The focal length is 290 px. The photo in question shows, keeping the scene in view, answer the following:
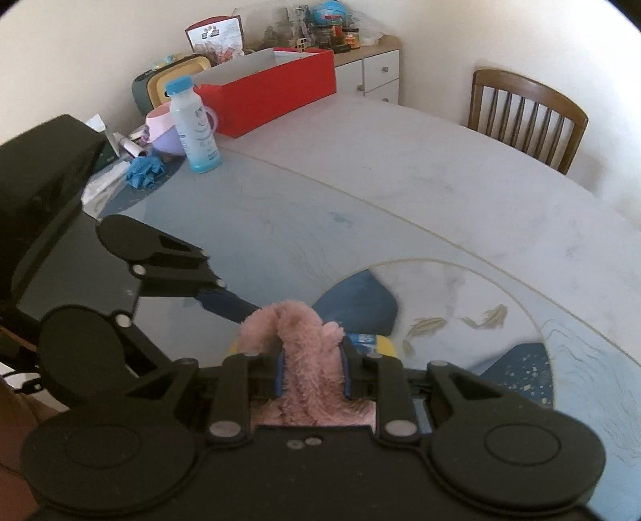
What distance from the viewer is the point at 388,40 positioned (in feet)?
2.89

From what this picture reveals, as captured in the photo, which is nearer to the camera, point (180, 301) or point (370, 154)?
point (180, 301)

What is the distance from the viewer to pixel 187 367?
3.48 inches

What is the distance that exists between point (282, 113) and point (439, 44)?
0.81m

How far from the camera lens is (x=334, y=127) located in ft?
1.60

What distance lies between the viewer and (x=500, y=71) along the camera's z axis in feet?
2.26

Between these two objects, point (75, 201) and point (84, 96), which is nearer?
point (75, 201)

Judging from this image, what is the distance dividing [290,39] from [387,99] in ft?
1.47

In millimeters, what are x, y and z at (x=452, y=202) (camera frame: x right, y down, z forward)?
(178, -92, 342)

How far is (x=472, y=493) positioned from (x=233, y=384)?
2.63 inches

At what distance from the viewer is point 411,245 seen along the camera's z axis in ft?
1.01

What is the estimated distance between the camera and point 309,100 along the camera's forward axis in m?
0.57

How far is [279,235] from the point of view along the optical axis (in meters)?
0.34

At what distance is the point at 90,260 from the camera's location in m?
0.13

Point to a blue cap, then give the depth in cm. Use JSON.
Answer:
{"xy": [179, 85], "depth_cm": 32.9}

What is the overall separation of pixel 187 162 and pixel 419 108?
102.8 cm

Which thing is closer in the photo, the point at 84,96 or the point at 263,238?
the point at 263,238

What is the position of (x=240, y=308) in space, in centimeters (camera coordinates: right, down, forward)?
(-5.0, 2.3, 20.4)
